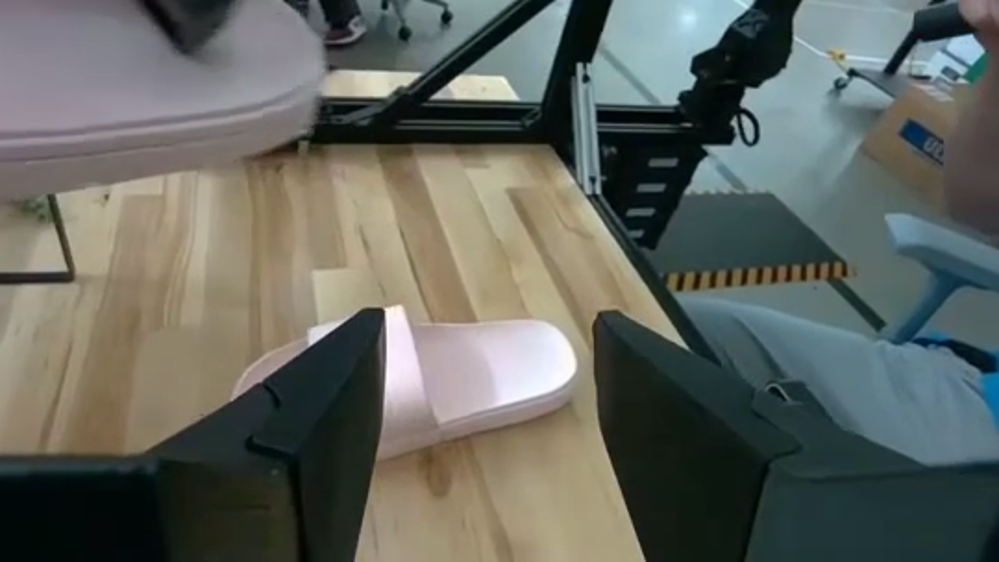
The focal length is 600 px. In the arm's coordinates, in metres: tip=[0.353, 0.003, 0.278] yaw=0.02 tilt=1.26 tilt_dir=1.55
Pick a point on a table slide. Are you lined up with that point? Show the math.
Table slide: at (441, 381)
Where the gripper would land, going straight down: below the image
Error right in the image ≈ 0.023 m
Error up in the image ≈ 0.193 m
Image right, in the arm's axes = (cos(yaw), sin(yaw)) = (cos(0.02), sin(0.02)) = (1.000, 0.020)
Image up, in the arm's axes = (-sin(yaw), cos(yaw)) = (-0.020, 1.000)
Move = error right * image right + error up * image up = 0.023 * (1.000, 0.020) + 0.193 * (-0.020, 1.000) = (0.019, 0.193) m
New position = tip + move = (0.353, 0.003) + (0.019, 0.193) = (0.372, 0.196) m
Length of the move = sqrt(0.019^2 + 0.193^2) = 0.194 m
Lined up (within 0.02 m)? 0.194 >= 0.02, so no
